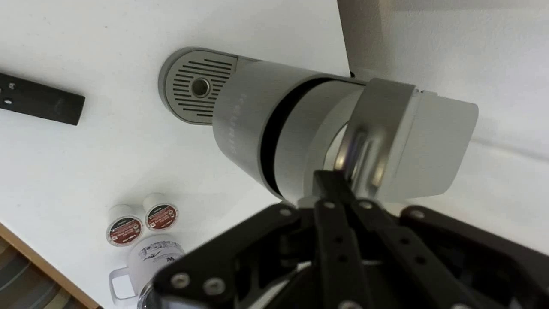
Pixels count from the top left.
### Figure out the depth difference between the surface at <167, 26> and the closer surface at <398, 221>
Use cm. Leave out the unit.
30.3

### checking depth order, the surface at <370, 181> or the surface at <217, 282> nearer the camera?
surface at <217, 282>

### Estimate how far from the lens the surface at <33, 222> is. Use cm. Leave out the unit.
41.8

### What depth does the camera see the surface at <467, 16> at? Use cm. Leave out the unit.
60.8

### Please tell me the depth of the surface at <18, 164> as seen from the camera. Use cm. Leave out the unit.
38.7

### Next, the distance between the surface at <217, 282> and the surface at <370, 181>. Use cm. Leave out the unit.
11.4

